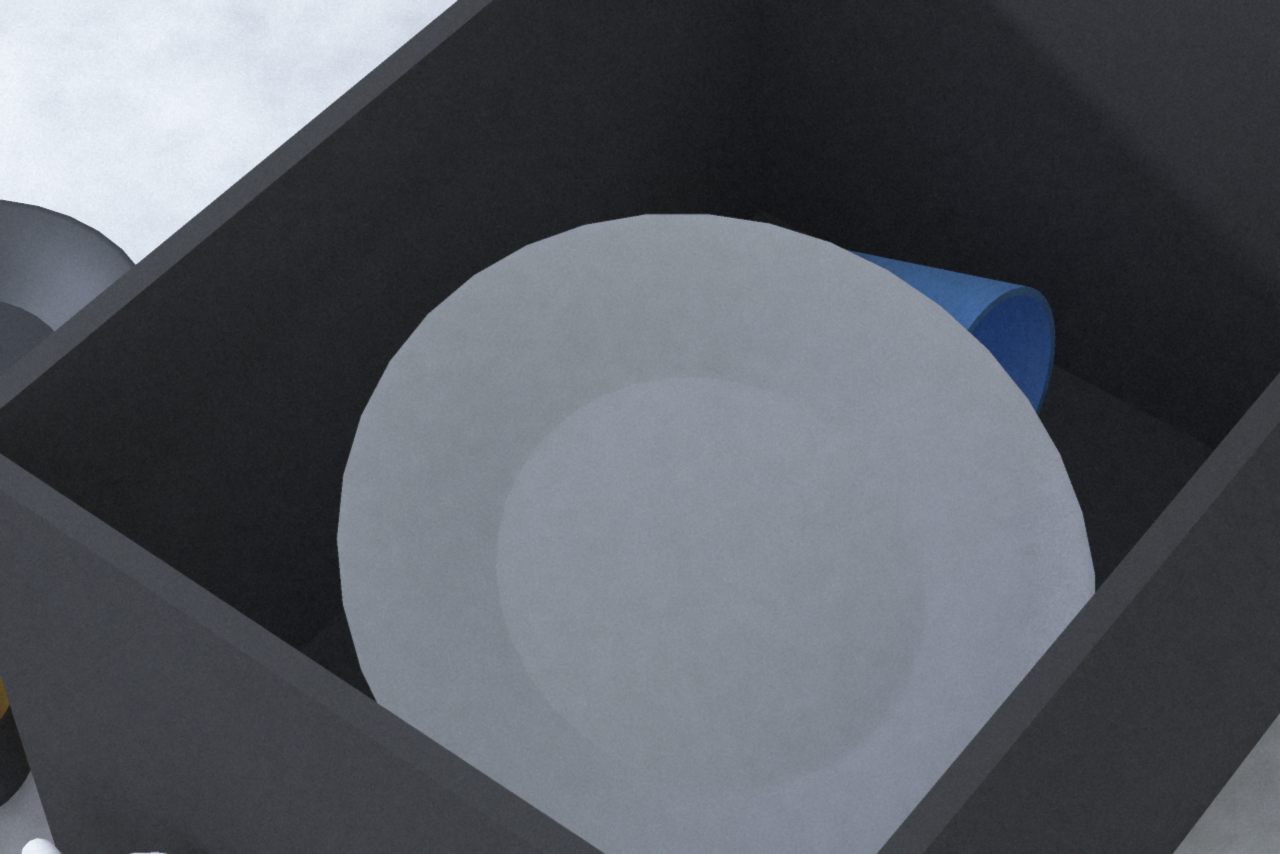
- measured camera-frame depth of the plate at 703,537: 0.921 m.
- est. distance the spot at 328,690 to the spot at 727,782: 0.187 m.
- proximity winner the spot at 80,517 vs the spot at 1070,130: The spot at 80,517.
